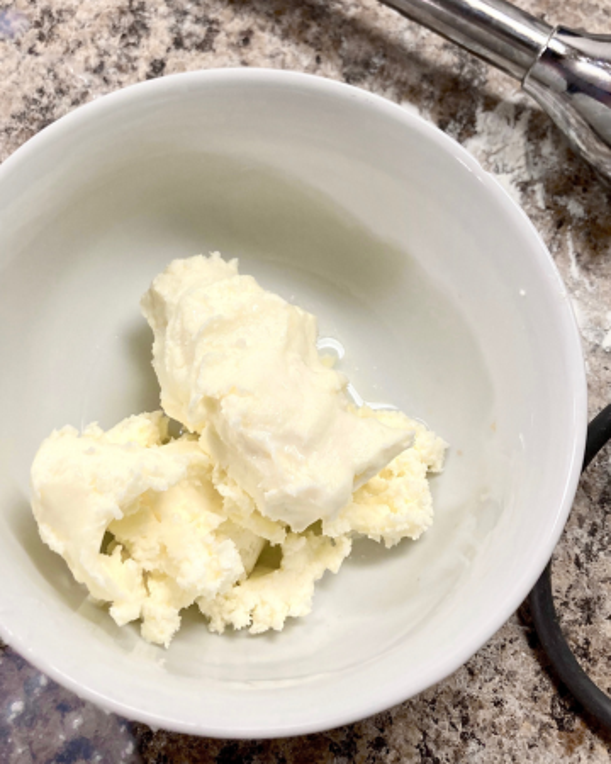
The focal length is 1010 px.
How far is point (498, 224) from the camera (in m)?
0.255
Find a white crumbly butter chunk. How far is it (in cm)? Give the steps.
Location: (229, 469)
Endpoints: (70, 564), (396, 411)
Apparent span = √((396 - 70)² + (564 - 411)²) = 360 px
Real span ≈ 9.0 cm
Depth = focal length · real span / apparent span = 1010 · 9.0 / 360 = 25.2 cm
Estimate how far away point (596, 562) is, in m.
0.283
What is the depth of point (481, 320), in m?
0.269
